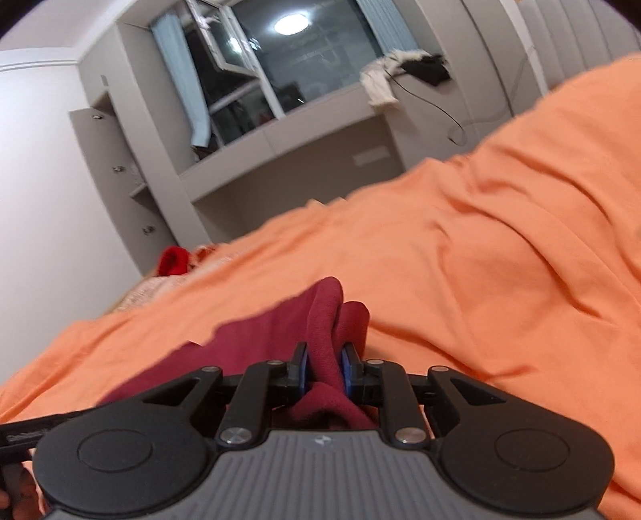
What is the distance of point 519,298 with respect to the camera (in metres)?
0.186

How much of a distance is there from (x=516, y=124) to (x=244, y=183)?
2.133 metres

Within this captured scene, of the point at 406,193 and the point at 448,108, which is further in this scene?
the point at 448,108

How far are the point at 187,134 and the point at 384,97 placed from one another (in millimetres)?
1488

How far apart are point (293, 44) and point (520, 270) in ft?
8.741

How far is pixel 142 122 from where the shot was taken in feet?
5.159

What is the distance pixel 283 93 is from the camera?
212.0 centimetres

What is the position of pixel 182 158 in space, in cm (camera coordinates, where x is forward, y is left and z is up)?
(182.0, 100.3, 87.0)

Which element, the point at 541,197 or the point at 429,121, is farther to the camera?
the point at 429,121

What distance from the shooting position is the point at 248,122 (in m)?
2.208

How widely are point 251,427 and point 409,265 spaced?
9.35 inches

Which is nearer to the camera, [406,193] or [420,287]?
[420,287]

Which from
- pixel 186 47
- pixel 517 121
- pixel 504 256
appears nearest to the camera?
pixel 504 256

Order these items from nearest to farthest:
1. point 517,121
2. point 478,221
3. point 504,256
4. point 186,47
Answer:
point 504,256 → point 478,221 → point 517,121 → point 186,47

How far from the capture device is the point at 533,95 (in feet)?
3.665

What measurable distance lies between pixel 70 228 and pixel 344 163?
1.980 m

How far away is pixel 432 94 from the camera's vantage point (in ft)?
4.231

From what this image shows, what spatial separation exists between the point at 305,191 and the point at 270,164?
1.124 ft

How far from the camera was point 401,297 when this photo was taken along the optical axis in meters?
0.239

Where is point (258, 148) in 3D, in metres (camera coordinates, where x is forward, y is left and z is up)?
(1.605, 0.385, 0.777)

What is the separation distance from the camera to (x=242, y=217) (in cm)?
234.3

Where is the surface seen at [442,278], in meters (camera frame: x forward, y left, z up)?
(0.224, -0.093, 0.002)

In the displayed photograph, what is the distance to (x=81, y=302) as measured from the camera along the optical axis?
140.1cm
